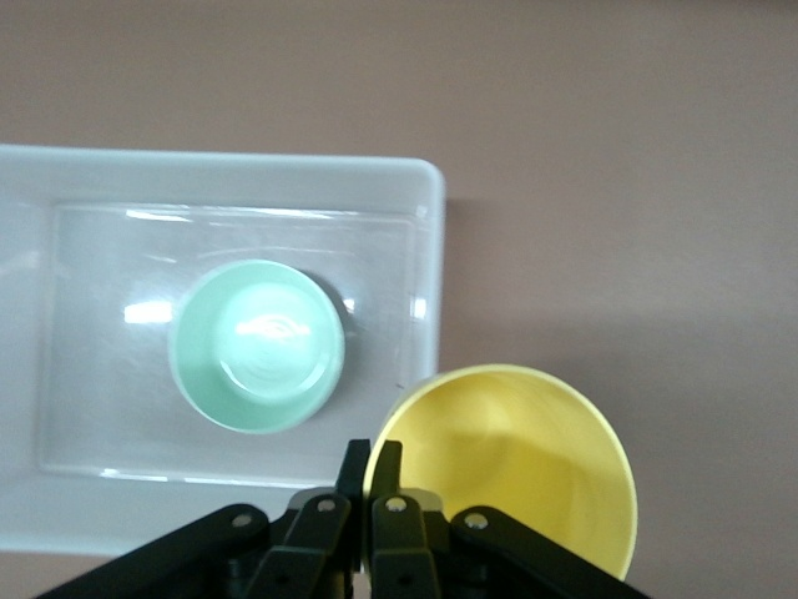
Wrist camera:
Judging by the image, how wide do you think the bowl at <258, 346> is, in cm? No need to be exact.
13 cm
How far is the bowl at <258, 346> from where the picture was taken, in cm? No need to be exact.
38 cm
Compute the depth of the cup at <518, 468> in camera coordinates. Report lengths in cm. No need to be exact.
19 cm
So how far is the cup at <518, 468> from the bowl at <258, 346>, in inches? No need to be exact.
10 in
